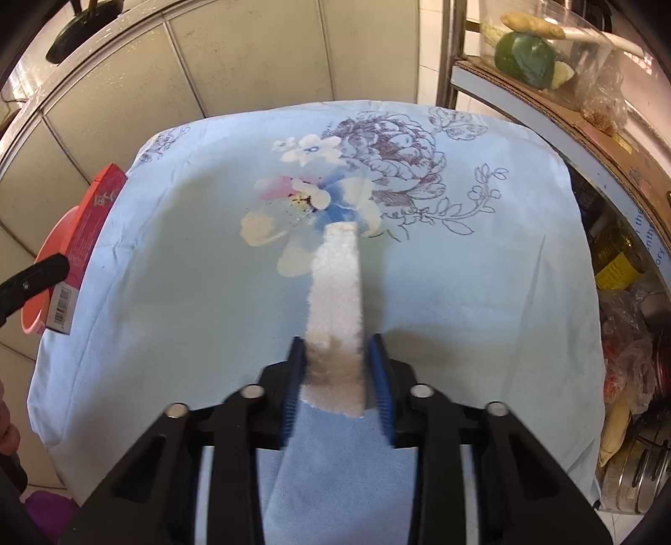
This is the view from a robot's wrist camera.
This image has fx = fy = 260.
From where the camera sits, does the point at (408, 470) lie nearer than the point at (358, 246)?
Answer: Yes
The point at (266, 77) is how far from the camera? A rough figure will do.
Answer: 54 cm
I want the one farther from the camera, the point at (431, 345) or the point at (532, 198).
Answer: The point at (532, 198)
Estimate the true distance between the point at (532, 198) and the point at (408, 470). A rough figure will do.
Answer: 21 cm
